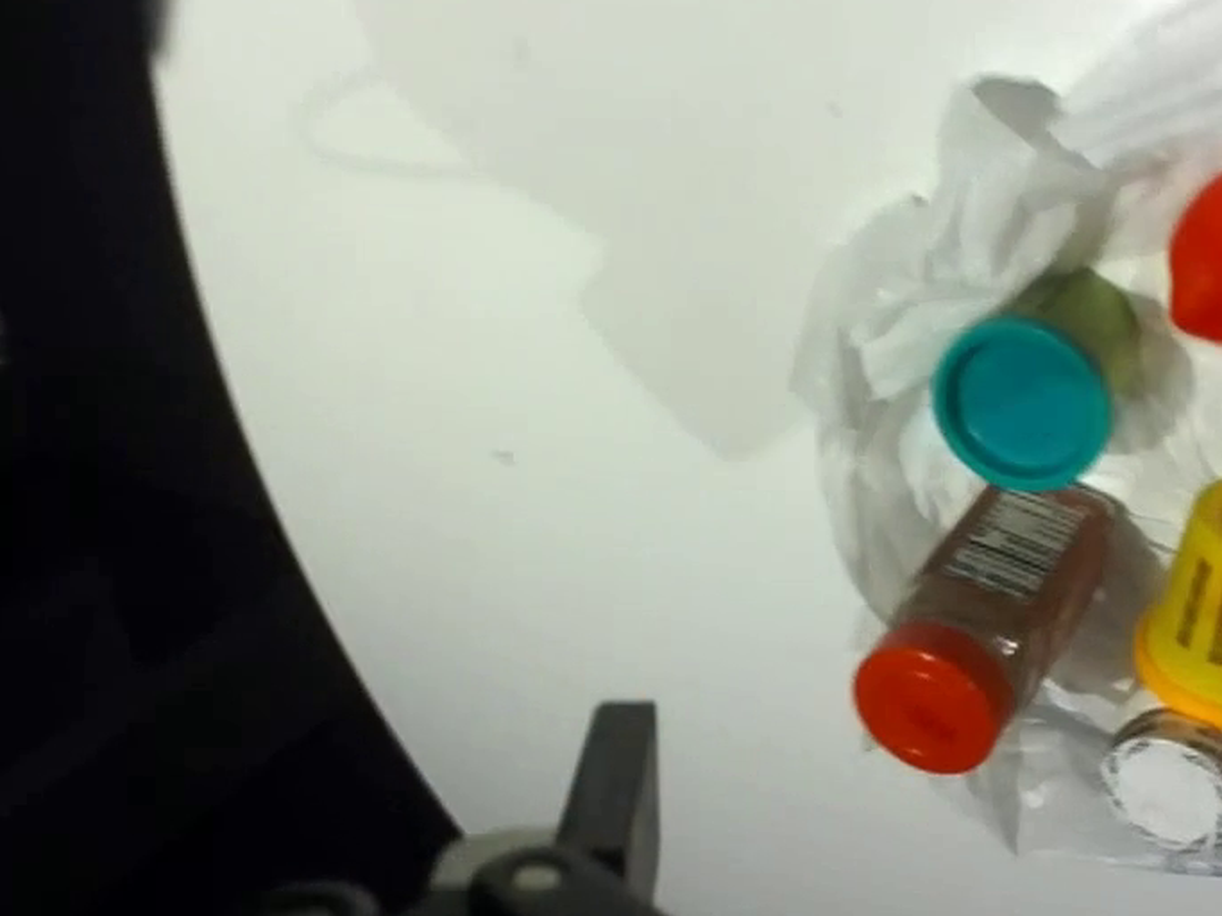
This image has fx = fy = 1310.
Q1. Is more or less of the red-capped spice jar found on the photo's left half than on its right half?
A1. less

Q2. Which way, left or right, is the wrong direction to pan the camera to centre the red-capped spice jar?
A2. left

